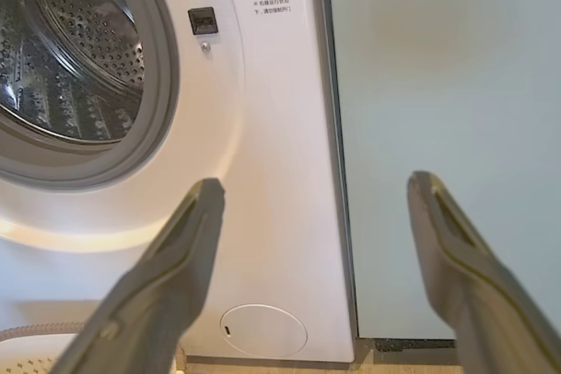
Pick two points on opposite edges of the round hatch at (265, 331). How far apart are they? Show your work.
Real span ≈ 11.2 cm
Edges: (220, 328), (308, 334)
Span in pixels = √((308 - 220)² + (334 - 328)²) = 88 px
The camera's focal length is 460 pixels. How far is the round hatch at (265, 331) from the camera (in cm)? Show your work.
Depth = focal length · real span / span in pixels = 460 · 11.2 / 88 = 58.5 cm
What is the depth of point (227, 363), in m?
0.631
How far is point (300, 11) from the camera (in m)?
0.355
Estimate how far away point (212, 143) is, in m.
0.447
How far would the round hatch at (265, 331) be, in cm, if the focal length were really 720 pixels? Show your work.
Depth = focal length · real span / span in pixels = 720 · 11.2 / 88 = 91.6 cm
